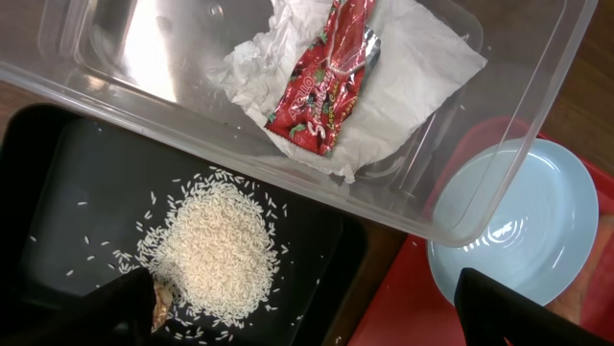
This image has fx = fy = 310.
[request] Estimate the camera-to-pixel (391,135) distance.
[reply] 0.270 m
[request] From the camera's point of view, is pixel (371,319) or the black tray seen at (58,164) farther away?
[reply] pixel (371,319)
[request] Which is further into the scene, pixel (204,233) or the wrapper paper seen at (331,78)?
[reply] pixel (204,233)
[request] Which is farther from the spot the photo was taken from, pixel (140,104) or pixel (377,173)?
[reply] pixel (377,173)
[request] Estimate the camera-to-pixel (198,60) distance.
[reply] 0.247 m
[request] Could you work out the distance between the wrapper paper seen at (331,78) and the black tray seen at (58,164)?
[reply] 0.228 m
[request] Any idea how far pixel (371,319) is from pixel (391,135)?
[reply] 0.188 m
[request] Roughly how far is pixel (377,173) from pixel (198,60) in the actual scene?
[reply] 0.179 m
